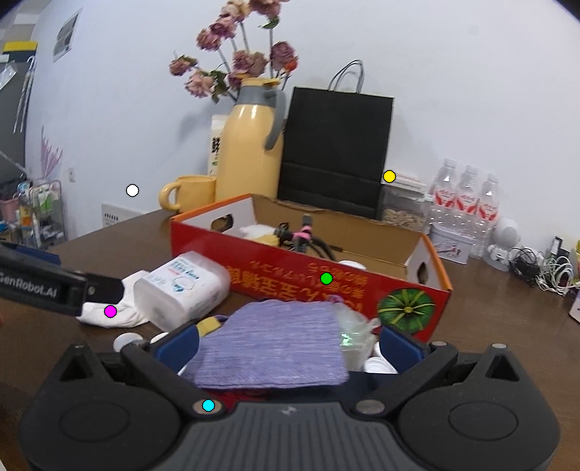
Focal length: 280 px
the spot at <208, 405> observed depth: 0.053 m
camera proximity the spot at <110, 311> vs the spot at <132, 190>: The spot at <110, 311>
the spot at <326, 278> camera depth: 0.271 m
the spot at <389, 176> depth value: 0.545 m
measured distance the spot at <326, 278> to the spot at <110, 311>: 0.220 m
